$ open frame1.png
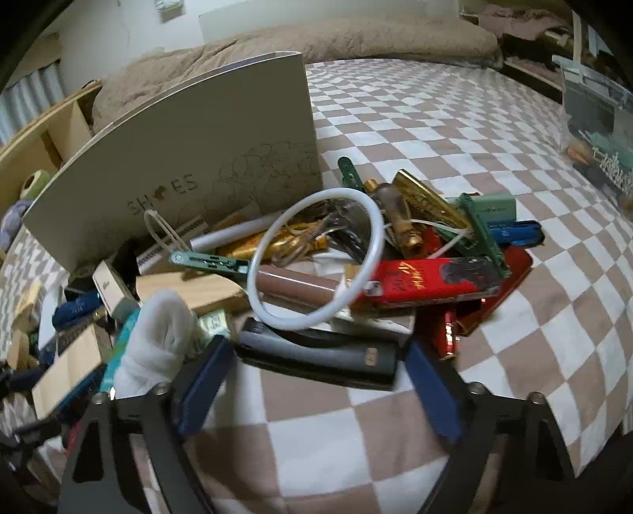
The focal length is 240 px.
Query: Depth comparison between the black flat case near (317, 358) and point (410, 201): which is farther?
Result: Point (410, 201).
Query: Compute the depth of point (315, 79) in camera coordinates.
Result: 487mm.
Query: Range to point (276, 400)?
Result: 100mm.
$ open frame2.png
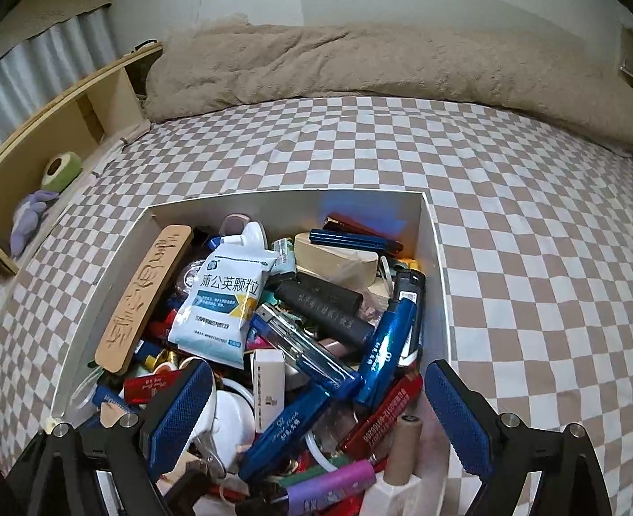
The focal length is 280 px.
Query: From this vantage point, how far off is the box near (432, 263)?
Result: 186mm.
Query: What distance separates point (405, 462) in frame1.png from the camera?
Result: 75mm.
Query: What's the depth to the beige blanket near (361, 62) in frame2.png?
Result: 629mm.
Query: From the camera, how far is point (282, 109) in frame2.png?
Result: 671mm.
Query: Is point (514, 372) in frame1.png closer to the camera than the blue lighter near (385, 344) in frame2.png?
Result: Yes.
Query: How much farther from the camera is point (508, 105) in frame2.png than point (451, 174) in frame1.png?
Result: 360mm.
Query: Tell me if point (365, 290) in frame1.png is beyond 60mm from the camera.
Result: Yes.
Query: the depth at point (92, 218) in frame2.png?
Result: 473mm.
